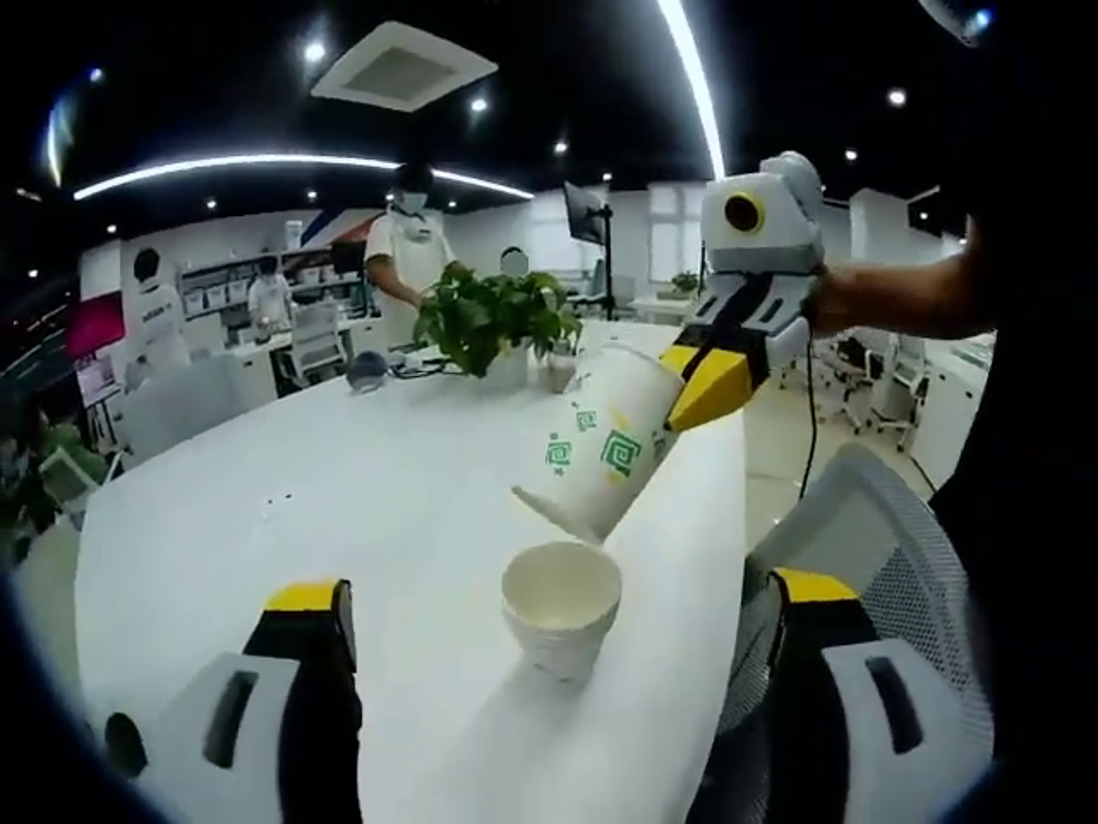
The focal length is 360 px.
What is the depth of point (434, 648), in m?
0.252
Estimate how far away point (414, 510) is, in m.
0.439
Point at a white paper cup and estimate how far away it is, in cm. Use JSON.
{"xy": [608, 442], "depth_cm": 15.9}
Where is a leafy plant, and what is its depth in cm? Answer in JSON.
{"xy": [474, 316], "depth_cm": 73.2}
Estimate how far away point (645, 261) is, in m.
5.502
